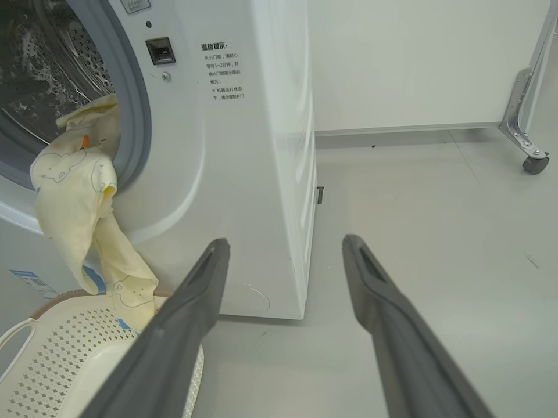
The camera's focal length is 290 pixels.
Range to the caster at x=532, y=162 (centimetres)? Just the number. -> 76.2
Range to the surface at x=85, y=365 (centimetres)? Just the number. -> 54.0
Range to the surface at x=416, y=80 (centimetres)? Just the number. -> 81.4
Range to the surface at x=164, y=265 (centimetres)? Just the number. -> 46.1
Range to the surface at x=233, y=107 (centimetres)? Just the number. -> 26.4
Range to the surface at x=286, y=258 (centimetres)? Just the number. -> 40.1
